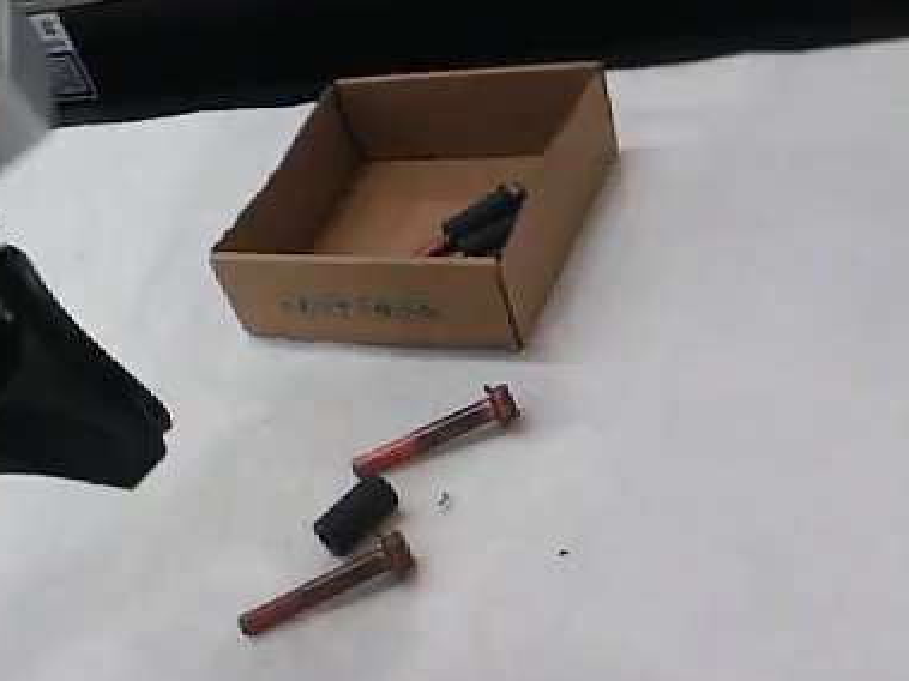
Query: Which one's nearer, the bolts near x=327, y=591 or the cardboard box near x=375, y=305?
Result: the bolts
